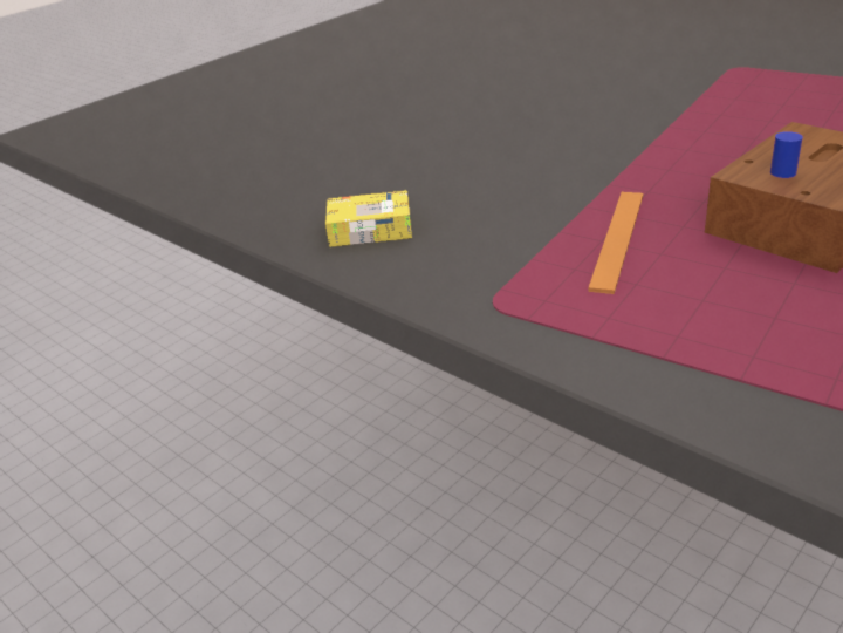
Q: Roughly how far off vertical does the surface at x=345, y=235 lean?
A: about 0°
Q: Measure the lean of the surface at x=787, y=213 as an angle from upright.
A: about 0°
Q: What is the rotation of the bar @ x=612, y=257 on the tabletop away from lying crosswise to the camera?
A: about 71°
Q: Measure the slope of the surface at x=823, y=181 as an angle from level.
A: about 0°
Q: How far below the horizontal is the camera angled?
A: about 34°
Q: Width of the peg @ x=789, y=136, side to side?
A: about 16 millimetres
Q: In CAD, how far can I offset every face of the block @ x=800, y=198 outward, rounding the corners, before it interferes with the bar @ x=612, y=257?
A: about 48 millimetres
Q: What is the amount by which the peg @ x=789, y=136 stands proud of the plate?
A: about 25 millimetres
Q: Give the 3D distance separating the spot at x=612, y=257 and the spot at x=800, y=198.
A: about 120 millimetres
